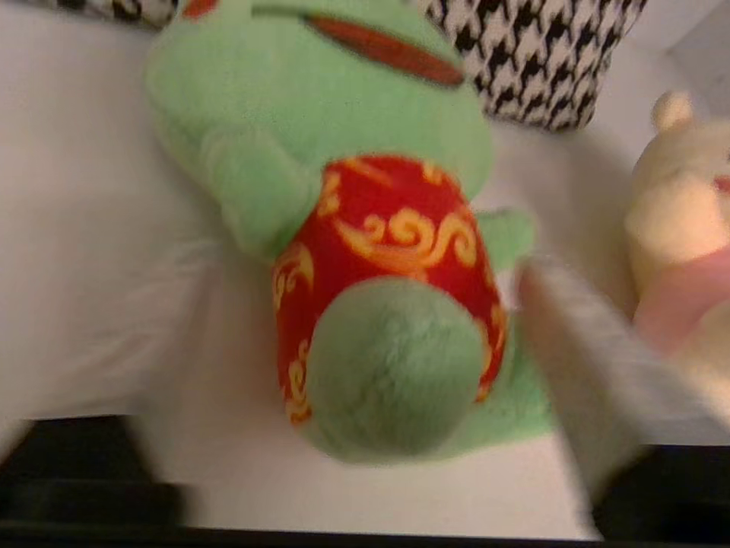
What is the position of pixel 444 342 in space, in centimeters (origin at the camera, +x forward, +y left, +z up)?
(10.8, -1.7, -1.5)

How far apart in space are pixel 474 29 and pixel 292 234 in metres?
0.18

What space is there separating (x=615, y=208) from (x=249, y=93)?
0.27m

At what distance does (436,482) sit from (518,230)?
0.314 feet

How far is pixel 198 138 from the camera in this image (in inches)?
6.10

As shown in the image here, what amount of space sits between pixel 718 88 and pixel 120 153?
1.863 ft

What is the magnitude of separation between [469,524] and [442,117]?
14.2 centimetres

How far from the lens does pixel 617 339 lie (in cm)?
10.6

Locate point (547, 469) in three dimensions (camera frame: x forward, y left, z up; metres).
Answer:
(0.199, -0.072, -0.077)

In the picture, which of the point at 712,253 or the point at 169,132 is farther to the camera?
the point at 712,253

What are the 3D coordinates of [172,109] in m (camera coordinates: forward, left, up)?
(0.157, 0.063, 0.054)

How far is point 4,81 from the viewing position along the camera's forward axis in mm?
185

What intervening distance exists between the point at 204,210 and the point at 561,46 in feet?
0.71

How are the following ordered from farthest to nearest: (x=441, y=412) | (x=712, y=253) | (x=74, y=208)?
(x=712, y=253) → (x=74, y=208) → (x=441, y=412)

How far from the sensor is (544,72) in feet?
0.96

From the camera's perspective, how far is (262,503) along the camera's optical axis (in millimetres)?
145

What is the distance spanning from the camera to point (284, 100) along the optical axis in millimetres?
157

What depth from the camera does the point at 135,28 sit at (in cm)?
23.2

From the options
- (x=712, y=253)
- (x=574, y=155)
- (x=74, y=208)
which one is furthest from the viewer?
(x=574, y=155)

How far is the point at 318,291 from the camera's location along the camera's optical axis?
126 millimetres

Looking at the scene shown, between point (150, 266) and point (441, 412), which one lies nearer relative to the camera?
point (441, 412)

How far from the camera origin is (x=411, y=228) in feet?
0.44
